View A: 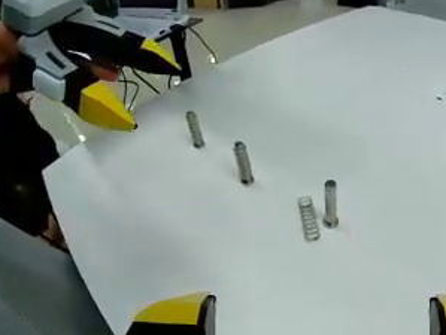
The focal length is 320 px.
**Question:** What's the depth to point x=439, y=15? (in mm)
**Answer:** About 917 millimetres.

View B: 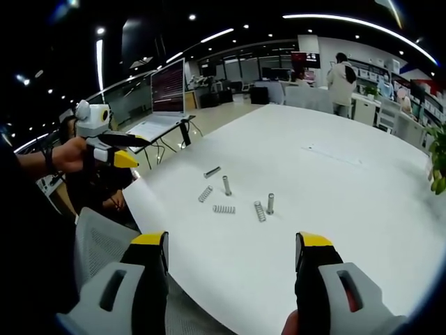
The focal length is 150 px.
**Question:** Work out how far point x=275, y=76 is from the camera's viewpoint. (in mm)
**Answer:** The depth is 4225 millimetres.

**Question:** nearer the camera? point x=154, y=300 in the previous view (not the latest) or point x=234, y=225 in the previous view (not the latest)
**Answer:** It looks like point x=154, y=300 in the previous view (not the latest) is nearer.

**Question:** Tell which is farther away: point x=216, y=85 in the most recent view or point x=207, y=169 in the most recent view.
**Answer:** Farther: point x=216, y=85 in the most recent view

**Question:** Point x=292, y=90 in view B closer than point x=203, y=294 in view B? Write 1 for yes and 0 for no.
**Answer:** 0

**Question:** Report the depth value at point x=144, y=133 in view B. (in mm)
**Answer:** That's 516 millimetres.

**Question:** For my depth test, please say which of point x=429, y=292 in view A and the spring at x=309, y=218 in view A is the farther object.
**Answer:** The spring at x=309, y=218 in view A is deeper.

